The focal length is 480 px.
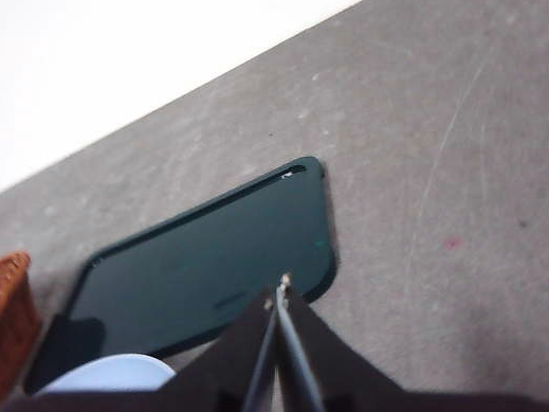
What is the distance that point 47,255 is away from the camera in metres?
0.57

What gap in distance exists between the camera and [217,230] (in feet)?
1.34

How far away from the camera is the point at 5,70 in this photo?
0.79 meters

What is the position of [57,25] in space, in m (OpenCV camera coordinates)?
(-0.336, -0.279, 0.745)

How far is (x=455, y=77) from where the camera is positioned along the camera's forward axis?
415 mm

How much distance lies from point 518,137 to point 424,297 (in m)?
0.14

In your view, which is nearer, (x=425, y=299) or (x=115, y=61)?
(x=425, y=299)

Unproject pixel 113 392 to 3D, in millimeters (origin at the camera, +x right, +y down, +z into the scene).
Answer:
(-19, 23, 58)

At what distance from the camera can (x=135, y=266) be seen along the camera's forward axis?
1.425 feet

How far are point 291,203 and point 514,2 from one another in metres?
0.30

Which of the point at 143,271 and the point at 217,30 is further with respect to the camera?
the point at 217,30

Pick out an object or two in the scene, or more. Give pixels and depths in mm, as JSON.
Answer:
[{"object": "black tray", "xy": [205, 260], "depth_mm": 383}]

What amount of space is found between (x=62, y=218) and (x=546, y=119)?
573 millimetres

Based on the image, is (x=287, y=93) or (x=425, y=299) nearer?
(x=425, y=299)

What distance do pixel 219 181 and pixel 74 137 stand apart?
488 mm

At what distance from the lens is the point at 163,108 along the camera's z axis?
2.640ft

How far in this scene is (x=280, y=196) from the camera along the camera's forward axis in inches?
15.75

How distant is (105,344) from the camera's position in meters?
0.37
